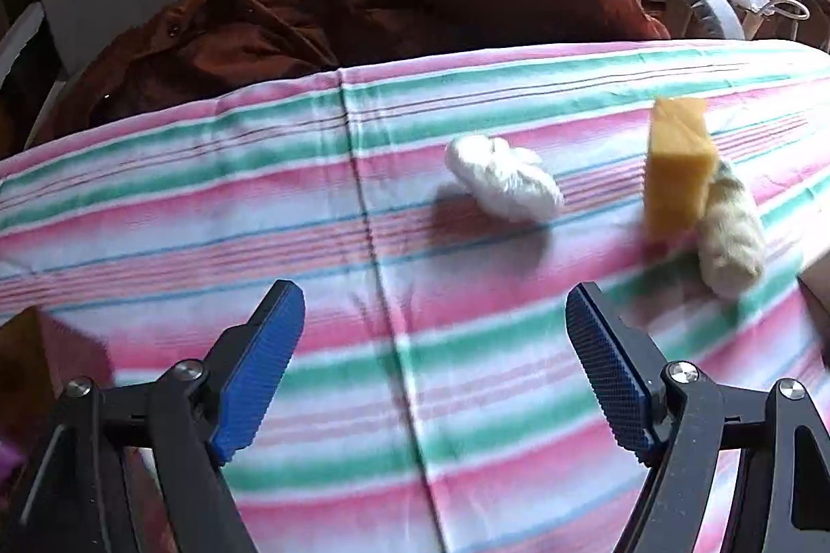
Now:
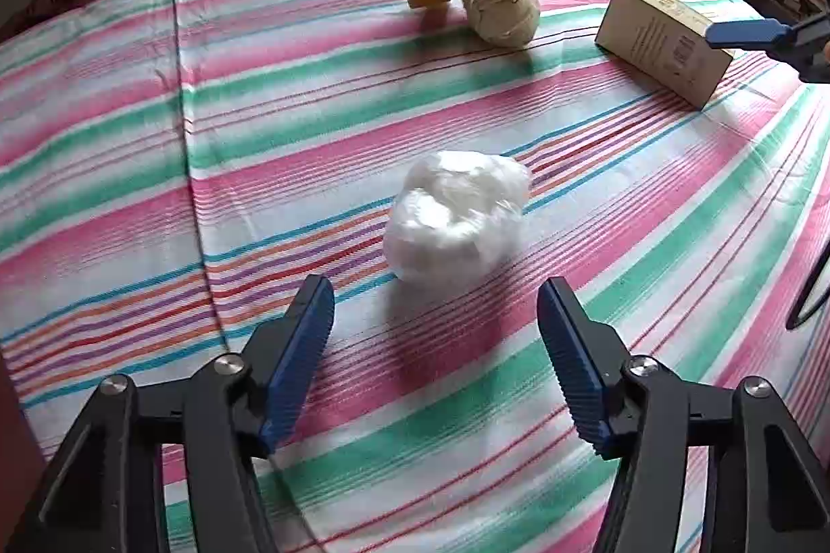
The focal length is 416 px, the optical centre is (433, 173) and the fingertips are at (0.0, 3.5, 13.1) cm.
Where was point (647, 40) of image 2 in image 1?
out of view
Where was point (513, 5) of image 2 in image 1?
[750, 276]
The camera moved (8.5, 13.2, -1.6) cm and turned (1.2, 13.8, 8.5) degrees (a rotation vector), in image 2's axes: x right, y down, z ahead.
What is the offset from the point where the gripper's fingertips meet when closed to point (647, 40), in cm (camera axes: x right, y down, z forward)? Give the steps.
Same point in image 1: out of view, so can't triangulate
Estimated depth: about 25.3 cm
Right of the camera: about 15.0 cm
Down from the camera: about -9.3 cm
Offset = (right, down, depth) - fingertips = (15.0, -9.3, 25.3) - (0.0, 3.5, 13.1) = (15.0, -12.8, 12.2) cm
If I closed now, would that point be between the fingertips? no
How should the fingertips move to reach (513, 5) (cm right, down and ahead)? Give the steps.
Same point in image 1: (750, 276)
Lens distortion: too large to triangulate
Estimated depth: about 21.8 cm
Right of the camera: about 4.5 cm
Down from the camera: about -9.5 cm
Offset = (right, down, depth) - fingertips = (4.5, -9.5, 21.8) - (0.0, 3.5, 13.1) = (4.5, -13.0, 8.7) cm
If I closed now, would that point be between the fingertips? no
